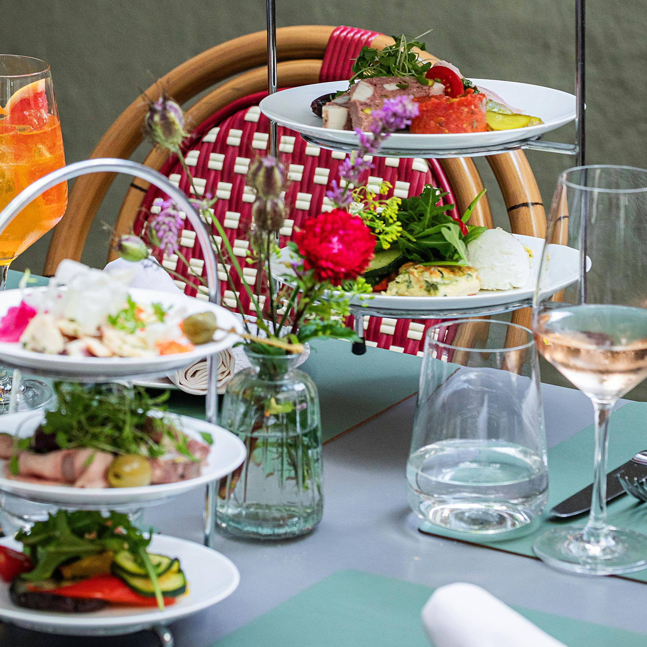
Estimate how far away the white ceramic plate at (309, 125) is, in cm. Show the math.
Opposite edges: (265, 115), (575, 111)
Physical size ~ 19.8 cm
Apparent size = sqrt((575 - 265)**2 + (115 - 111)**2) = 310 px
Focal length ~ 2870 px
Depth = focal length * physical size / apparent size = 2870 * 19.8 / 310 = 183.3 cm
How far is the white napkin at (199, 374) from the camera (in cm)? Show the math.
Opposite edges: (169, 378), (232, 350)
Physical size ~ 4.3 cm
Apparent size = sqrt((232 - 169)**2 + (378 - 350)**2) = 69 px
Depth = focal length * physical size / apparent size = 2870 * 4.3 / 69 = 178.9 cm
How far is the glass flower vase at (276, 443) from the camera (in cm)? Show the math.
Opposite edges: (276, 355), (266, 539)
Physical size ~ 10.6 cm
Apparent size = sqrt((276 - 266)**2 + (539 - 355)**2) = 184 px
Depth = focal length * physical size / apparent size = 2870 * 10.6 / 184 = 165.3 cm
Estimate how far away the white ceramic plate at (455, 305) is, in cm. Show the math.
Opposite edges: (380, 317), (577, 250)
Physical size ~ 12.8 cm
Apparent size = sqrt((577 - 380)**2 + (317 - 250)**2) = 208 px
Depth = focal length * physical size / apparent size = 2870 * 12.8 / 208 = 176.6 cm
